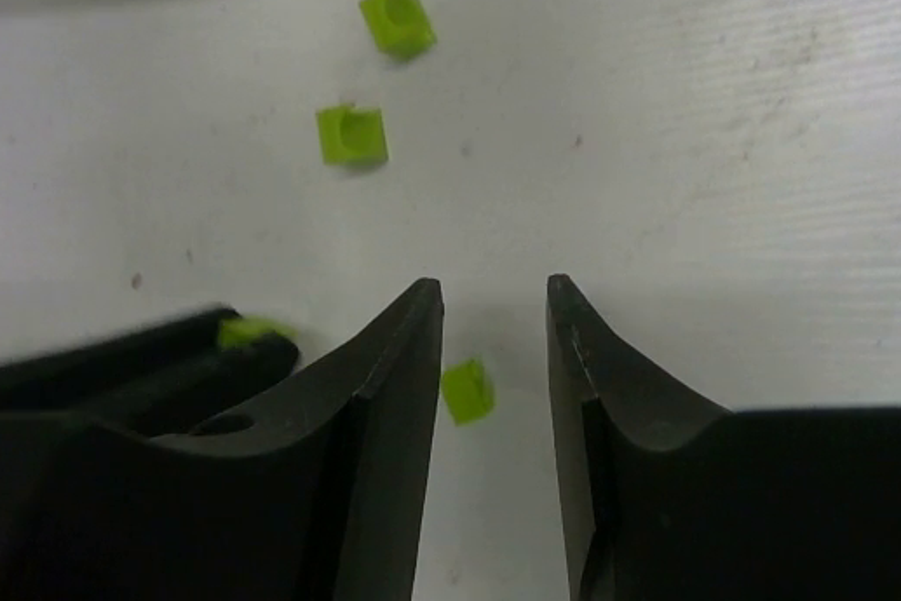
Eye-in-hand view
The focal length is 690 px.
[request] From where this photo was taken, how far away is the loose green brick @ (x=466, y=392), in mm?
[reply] approximately 194 millimetres
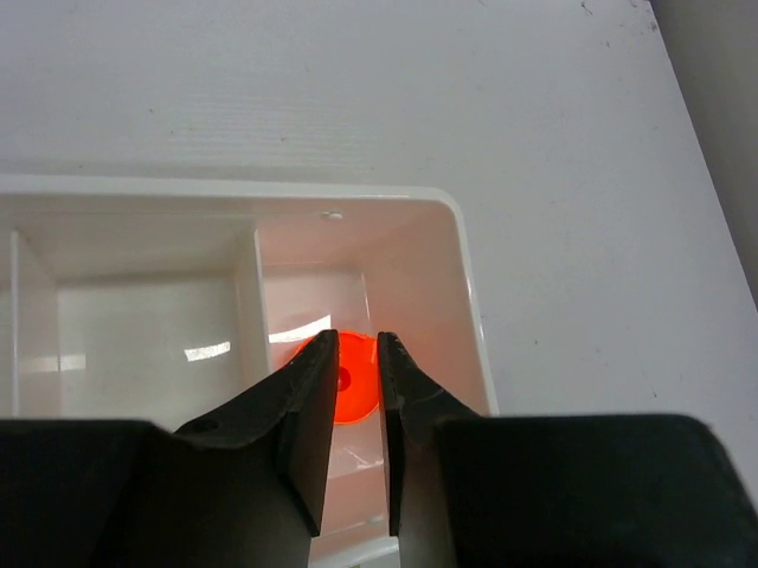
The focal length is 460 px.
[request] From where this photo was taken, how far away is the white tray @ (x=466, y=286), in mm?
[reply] approximately 206 millimetres
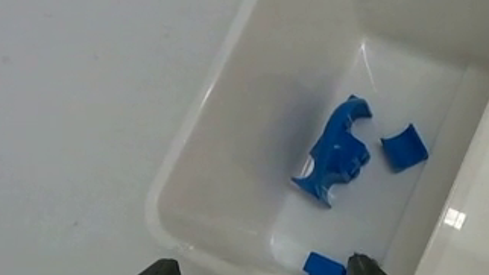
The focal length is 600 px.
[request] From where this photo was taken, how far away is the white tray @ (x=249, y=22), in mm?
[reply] approximately 210 millimetres
